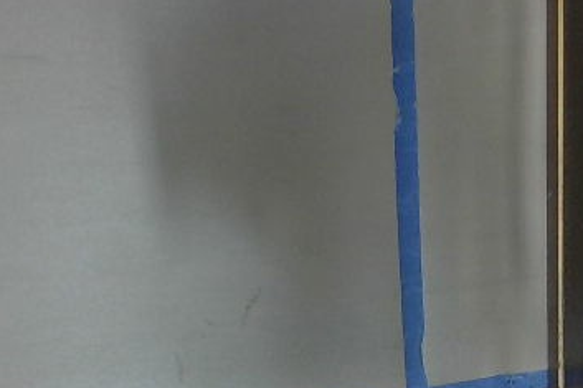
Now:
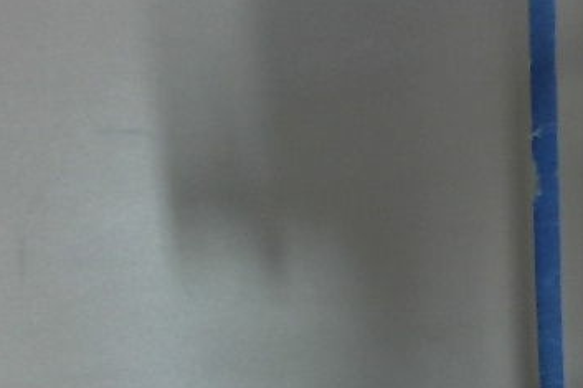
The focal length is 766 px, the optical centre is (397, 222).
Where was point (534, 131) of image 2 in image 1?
[394, 68]
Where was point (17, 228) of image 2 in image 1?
out of view
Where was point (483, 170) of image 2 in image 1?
[348, 101]
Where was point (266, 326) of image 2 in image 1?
[154, 234]
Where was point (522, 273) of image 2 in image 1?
[384, 193]
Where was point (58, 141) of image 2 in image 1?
out of view
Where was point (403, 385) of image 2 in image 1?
[279, 290]
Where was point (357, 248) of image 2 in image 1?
[237, 167]
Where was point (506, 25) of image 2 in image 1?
out of view
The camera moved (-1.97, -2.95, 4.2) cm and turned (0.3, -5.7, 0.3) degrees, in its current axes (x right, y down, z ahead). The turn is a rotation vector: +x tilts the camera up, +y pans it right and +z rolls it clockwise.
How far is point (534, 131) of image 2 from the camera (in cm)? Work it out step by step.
Match in image 1: (394, 68)
Lens distortion: small
Corrected for the turn = (394, 68) rotated by (-0.3, 5.7, -0.3) degrees = (470, 71)
Disparity in x = 470 - 534 = -64 px
Pixels from centre = 470 - 397 = 73 px
Depth = (focal length * move right - pixels from centre * move ahead) / disparity = (766 * (-1.97) - 73 * 4.2) / (-64) = (-1509.02 - 306.6) / (-64) = -1815.62 / (-64) = 28.4 cm
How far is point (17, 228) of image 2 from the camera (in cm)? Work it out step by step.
Match in image 1: out of view, so can't triangulate
Depth by eye: about 25.2 cm
